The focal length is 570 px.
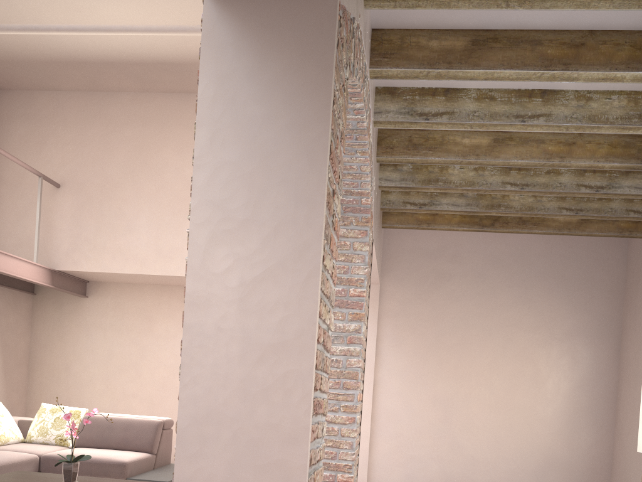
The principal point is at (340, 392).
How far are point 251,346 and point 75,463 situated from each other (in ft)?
9.19

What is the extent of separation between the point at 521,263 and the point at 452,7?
3935 millimetres

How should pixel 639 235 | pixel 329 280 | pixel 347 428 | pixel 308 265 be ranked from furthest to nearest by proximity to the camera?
pixel 639 235
pixel 347 428
pixel 329 280
pixel 308 265

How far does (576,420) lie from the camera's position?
5.92 m

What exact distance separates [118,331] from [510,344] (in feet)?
15.4

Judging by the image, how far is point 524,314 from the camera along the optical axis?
5.97 m

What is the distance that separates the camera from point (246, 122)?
1611 mm

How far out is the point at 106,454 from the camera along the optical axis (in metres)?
5.04

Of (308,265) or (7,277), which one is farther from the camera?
(7,277)

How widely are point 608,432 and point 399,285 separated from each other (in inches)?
105

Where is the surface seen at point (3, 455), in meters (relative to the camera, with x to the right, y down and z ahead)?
(-2.73, 0.50, 4.61)

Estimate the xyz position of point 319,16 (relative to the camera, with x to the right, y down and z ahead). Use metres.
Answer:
(-0.06, -1.05, 1.59)

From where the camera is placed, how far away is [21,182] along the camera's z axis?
256 inches

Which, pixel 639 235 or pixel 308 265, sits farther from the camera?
pixel 639 235

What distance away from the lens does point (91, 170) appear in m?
6.41

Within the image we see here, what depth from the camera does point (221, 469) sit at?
1624 millimetres

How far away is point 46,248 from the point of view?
6469 millimetres

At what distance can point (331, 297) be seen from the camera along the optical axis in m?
1.92

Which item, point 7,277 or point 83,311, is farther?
point 83,311

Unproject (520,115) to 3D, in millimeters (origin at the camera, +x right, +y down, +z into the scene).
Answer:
(1031, -1583, 3249)

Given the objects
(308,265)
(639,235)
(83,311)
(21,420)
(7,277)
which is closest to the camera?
(308,265)

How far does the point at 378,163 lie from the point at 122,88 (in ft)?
12.4

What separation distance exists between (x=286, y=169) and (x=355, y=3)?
875 mm
